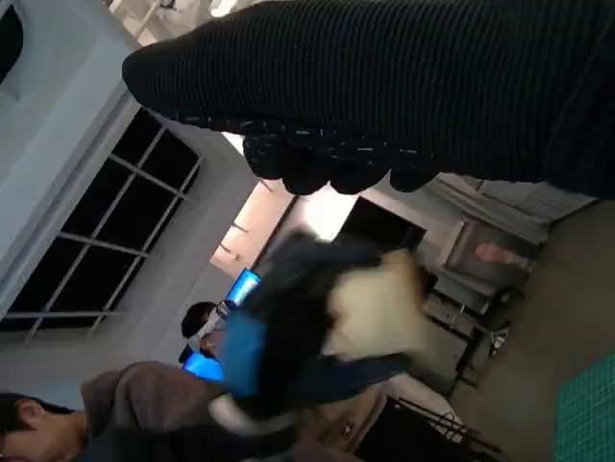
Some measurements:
The point at (x=314, y=366) — depth?
A: 143 millimeters
B: 214 millimeters
C: 321 millimeters
D: 95 millimeters
Answer:
B: 214 millimeters
I'm wondering how far the point at (x=312, y=355) is from the point at (x=314, y=366). Roughly is fine.
Answer:
6 millimeters.
Give me the depth of the point at (x=312, y=355).
A: 104 millimeters
B: 214 millimeters
Answer:
B: 214 millimeters
